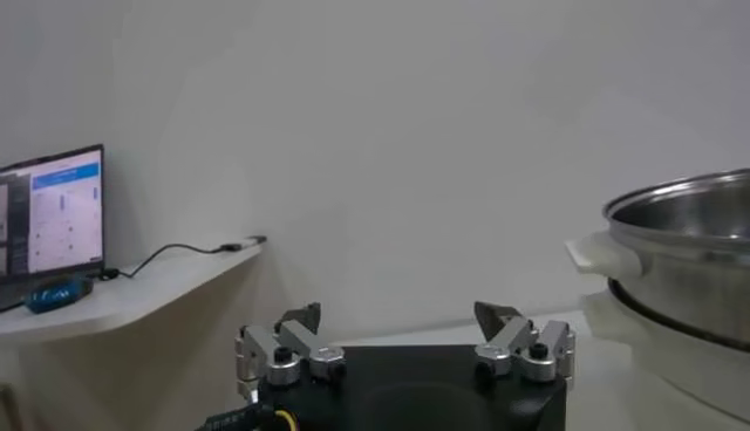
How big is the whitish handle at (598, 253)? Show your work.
Real size ≈ 6.6 cm
Opposite edges: (566, 247), (640, 261)
Size in pixels = √((640 − 566)² + (261 − 247)²) = 75 px
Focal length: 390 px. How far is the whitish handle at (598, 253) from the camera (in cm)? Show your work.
Depth = focal length × real size / size in pixels = 390 × 6.6 / 75 = 34.3 cm
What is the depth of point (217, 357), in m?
0.81
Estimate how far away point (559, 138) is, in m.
0.63
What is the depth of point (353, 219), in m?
0.71
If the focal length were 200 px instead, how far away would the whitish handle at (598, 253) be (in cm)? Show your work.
Depth = focal length × real size / size in pixels = 200 × 6.6 / 75 = 17.6 cm
